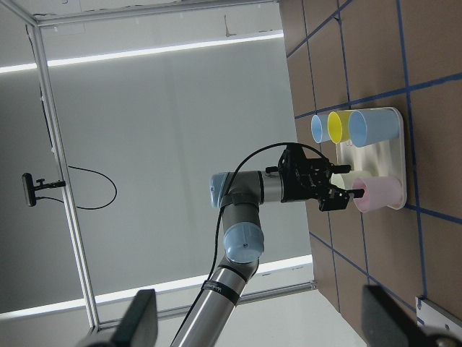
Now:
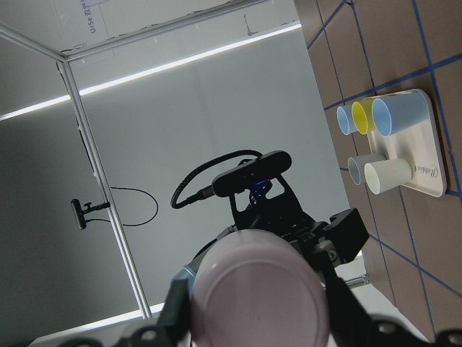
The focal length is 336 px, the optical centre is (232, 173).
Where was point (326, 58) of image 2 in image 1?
[305, 68]
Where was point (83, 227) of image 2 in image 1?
[32, 204]
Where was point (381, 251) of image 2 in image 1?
[332, 259]
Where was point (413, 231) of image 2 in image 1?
[367, 241]
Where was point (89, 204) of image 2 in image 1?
[42, 181]
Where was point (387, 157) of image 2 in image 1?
[352, 169]
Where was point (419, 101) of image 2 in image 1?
[392, 118]
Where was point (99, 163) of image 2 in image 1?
[60, 139]
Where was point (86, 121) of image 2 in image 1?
[51, 93]
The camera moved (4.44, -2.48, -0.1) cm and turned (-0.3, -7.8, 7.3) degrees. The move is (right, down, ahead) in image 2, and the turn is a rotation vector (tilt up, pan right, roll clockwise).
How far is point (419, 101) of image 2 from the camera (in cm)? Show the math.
Match in image 1: (392, 118)
Lens distortion: small
With the camera's turn undone = (392, 118) rotated by (0.3, 7.8, -7.3) degrees = (443, 87)
Shift in x = 443 - 419 = 24 px
Pixels from centre = 443 - 232 = 211 px
Depth = (focal length * move right - pixels from centre * move ahead) / shift = (336 * 4.44 - 211 * (-0.1)) / 24 = (1491.84 - (-21.1)) / 24 = 1512.94 / 24 = 63.0 cm
